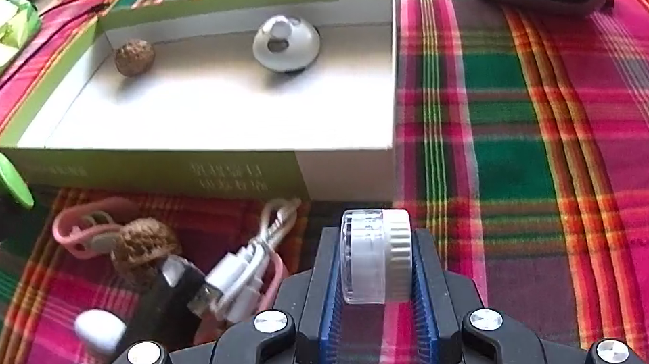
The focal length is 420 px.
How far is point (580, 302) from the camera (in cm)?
14.0
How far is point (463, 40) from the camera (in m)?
0.26
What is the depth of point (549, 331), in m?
0.13
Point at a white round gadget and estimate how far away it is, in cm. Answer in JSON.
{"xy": [286, 41], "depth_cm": 24.2}
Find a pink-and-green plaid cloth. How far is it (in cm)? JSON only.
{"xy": [606, 169], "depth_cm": 18.3}
